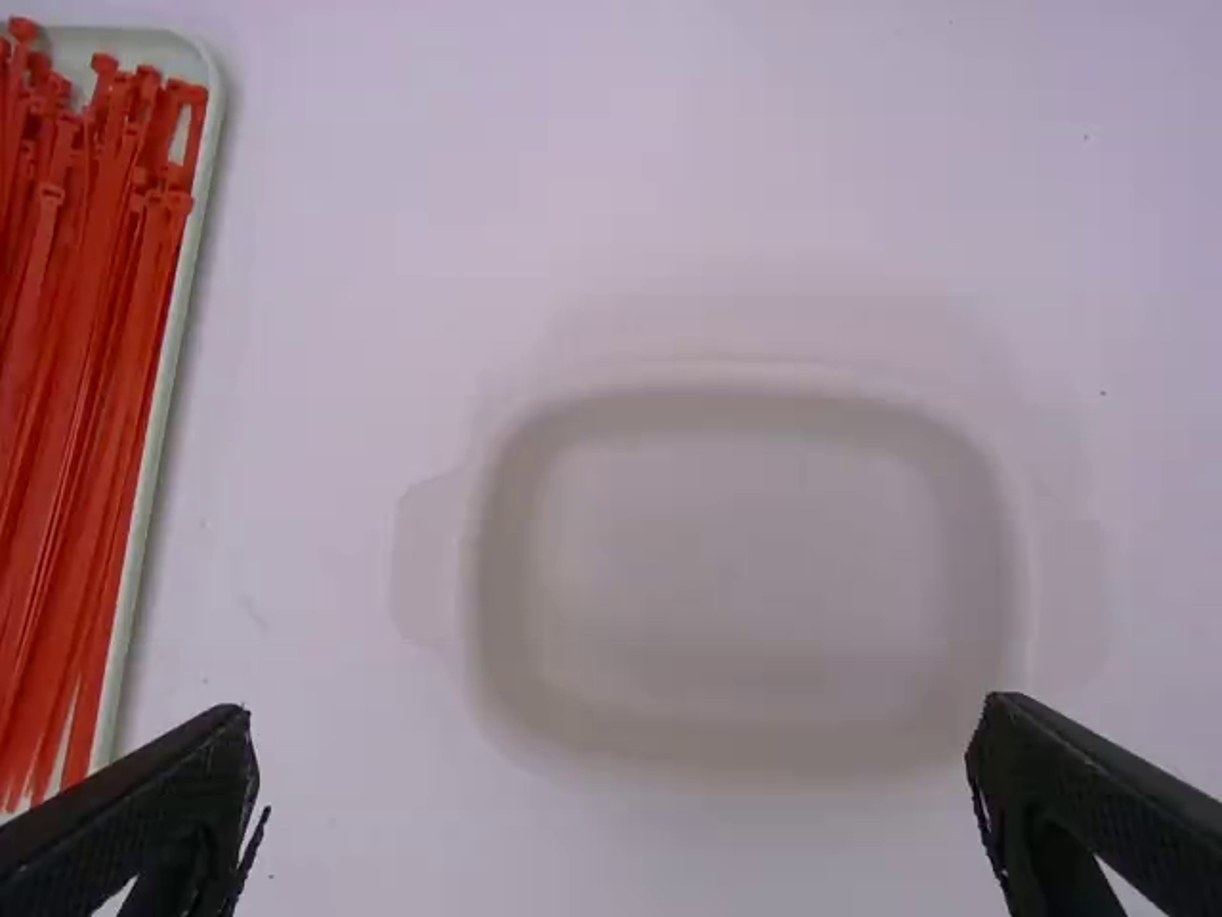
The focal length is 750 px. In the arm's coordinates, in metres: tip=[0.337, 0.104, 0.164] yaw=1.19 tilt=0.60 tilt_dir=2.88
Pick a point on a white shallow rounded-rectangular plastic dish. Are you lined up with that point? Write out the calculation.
White shallow rounded-rectangular plastic dish: pixel (736, 554)
Spot straight below the gripper: (664, 631)
Error right in the picture ≈ 0.028 m
Error up in the picture ≈ 0.030 m
Picture right, in the arm's axes = (cos(yaw), sin(yaw)) = (cos(1.19), sin(1.19)) = (0.372, 0.928)
Picture up, in the arm's axes = (-sin(yaw), cos(yaw)) = (-0.928, 0.372)
Move = error right × picture right + error up × picture up = 0.028 × (0.372, 0.928) + 0.030 × (-0.928, 0.372) = (-0.017, 0.037) m
Goal = tip + move = (0.337, 0.104) + (-0.017, 0.037) = (0.320, 0.141) m
Distance to move = √((-0.017)² + 0.037²) = 0.041 m
Lined up (within 0.02 m)? 0.041 ≥ 0.02, so no
